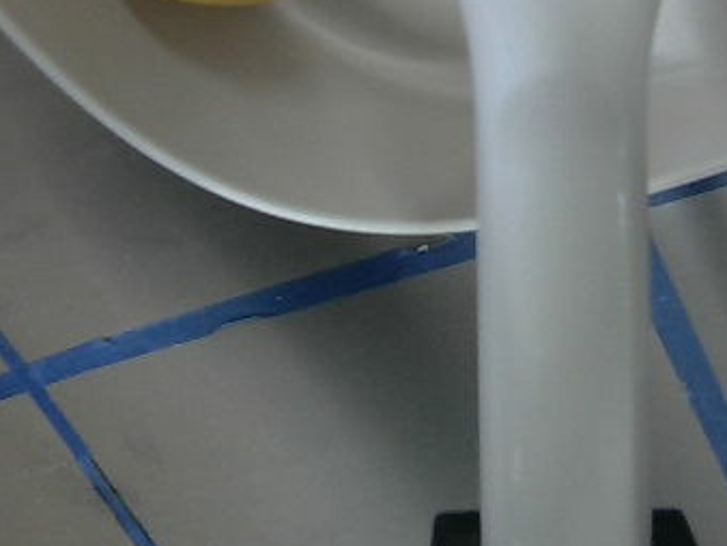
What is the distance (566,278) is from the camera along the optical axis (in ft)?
0.41

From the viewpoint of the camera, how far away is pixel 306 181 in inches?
8.52

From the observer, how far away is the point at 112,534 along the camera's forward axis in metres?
0.42

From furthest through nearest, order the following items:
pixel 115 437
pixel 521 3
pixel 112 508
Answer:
pixel 112 508
pixel 115 437
pixel 521 3

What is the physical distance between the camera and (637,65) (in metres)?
0.12

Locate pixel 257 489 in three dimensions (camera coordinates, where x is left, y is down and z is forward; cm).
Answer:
(3.7, 7.6, 36.4)

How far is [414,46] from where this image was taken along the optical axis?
0.784 feet

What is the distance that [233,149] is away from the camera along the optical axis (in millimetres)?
219

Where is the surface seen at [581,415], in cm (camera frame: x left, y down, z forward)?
(-2.8, 1.8, 12.6)

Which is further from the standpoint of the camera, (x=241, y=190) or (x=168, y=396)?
(x=168, y=396)

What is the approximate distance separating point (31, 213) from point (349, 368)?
11.6cm

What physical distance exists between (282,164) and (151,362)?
152 millimetres

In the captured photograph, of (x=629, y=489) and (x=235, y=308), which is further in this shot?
(x=235, y=308)

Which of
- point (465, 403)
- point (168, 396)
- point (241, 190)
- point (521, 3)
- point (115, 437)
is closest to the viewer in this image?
point (521, 3)

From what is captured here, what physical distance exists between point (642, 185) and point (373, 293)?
174 mm

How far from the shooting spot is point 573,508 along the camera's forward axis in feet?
0.42

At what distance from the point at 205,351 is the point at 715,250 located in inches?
6.75

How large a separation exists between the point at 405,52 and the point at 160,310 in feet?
0.46

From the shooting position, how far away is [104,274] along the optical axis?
33.9 cm

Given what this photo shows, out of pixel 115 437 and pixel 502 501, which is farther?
pixel 115 437

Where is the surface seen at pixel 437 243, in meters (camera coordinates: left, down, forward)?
(-0.021, -0.008, 0.277)

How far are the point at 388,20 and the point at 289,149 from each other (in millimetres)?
44

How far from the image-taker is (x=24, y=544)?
0.45 m
